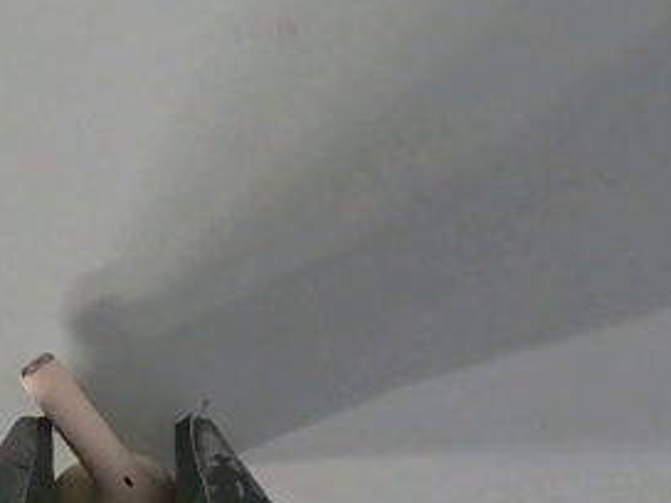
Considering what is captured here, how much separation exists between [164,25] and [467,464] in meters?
0.071

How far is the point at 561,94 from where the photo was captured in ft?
0.431

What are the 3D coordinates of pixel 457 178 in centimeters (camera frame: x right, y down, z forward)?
(1.4, -0.9, 13.5)

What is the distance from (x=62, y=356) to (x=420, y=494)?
5.3 cm

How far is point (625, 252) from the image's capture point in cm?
13.8

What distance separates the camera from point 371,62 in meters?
0.130

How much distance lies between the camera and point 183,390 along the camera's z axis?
5.71 inches

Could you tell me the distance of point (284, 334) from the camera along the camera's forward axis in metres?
0.142

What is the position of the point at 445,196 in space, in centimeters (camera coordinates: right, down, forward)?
(1.3, -0.7, 13.6)

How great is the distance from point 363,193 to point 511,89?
0.068ft

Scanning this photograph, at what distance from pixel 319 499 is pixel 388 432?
0.048 ft

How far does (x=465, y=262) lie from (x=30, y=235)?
56 mm

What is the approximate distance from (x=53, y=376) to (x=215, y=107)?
41 mm

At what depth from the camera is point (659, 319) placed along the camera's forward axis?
0.464ft

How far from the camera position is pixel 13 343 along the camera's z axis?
0.143 meters

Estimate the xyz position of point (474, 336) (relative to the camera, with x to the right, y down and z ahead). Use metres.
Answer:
(0.017, 0.011, 0.142)

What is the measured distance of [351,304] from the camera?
0.462ft

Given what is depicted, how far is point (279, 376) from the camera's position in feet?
0.473
